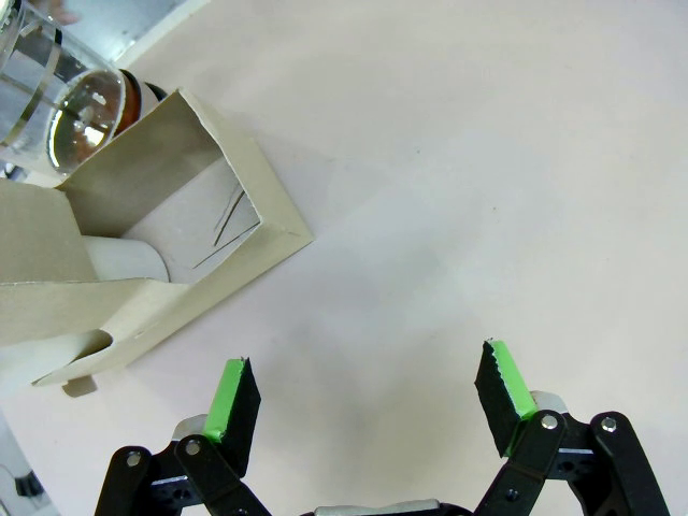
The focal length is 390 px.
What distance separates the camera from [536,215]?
8.88 inches

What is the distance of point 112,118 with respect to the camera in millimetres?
179

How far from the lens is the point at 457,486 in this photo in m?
0.222

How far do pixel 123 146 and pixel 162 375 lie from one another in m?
0.165

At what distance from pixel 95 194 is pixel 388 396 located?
22.1 centimetres

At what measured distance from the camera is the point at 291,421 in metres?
0.241

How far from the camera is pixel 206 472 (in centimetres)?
8.0

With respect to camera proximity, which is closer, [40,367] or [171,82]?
[40,367]

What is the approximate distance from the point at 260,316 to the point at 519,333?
0.166m

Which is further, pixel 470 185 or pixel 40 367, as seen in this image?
pixel 470 185

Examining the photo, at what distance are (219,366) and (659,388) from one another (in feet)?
1.034

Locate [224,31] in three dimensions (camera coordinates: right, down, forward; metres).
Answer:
(-0.097, -0.189, 0.268)

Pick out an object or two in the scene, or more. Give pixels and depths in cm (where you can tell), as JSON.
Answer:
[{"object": "dark drink", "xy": [134, 96], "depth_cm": 19.4}, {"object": "brown cardboard carrier", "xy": [162, 205], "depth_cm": 26.4}, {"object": "glass pitcher", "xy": [54, 97]}]

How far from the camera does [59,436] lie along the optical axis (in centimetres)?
27.4

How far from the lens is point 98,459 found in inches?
10.43

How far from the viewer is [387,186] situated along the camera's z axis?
0.241 m

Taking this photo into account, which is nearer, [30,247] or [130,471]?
[130,471]

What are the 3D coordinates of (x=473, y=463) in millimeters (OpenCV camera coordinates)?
(84, 130, 221)
